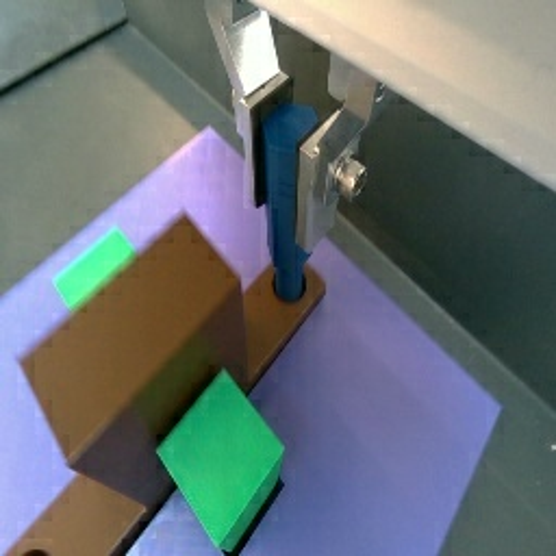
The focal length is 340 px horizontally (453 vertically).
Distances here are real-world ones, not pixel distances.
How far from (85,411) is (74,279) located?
61 millimetres

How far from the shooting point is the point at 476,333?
24.4cm

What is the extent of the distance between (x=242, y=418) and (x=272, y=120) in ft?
0.273

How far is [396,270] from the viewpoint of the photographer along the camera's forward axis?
0.269m

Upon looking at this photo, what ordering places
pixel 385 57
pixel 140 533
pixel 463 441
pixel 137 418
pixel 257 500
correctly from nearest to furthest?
pixel 385 57, pixel 137 418, pixel 257 500, pixel 140 533, pixel 463 441

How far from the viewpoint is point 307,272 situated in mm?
194

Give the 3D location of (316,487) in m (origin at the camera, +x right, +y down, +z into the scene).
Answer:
(0.020, 0.072, 0.155)

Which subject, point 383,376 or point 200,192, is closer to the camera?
point 383,376

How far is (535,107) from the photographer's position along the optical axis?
0.183ft

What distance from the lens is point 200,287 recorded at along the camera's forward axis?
10.4 centimetres

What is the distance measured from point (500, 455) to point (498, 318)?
67 mm

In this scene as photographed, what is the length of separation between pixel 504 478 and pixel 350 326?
0.416 ft

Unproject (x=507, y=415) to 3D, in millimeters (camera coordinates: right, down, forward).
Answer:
(158, 70, 225)

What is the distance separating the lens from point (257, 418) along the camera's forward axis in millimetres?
114

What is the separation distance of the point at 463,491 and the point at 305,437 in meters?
0.075

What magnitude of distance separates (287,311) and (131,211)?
0.115 metres

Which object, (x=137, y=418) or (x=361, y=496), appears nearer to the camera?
(x=137, y=418)

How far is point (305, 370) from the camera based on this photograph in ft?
0.583

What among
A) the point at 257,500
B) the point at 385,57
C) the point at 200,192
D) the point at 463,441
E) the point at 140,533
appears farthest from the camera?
the point at 200,192

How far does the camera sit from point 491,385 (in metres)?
0.233

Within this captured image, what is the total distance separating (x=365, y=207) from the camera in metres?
0.273

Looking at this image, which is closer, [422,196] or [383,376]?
[383,376]

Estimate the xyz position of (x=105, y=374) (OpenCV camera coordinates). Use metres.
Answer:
(-0.045, 0.020, 0.092)
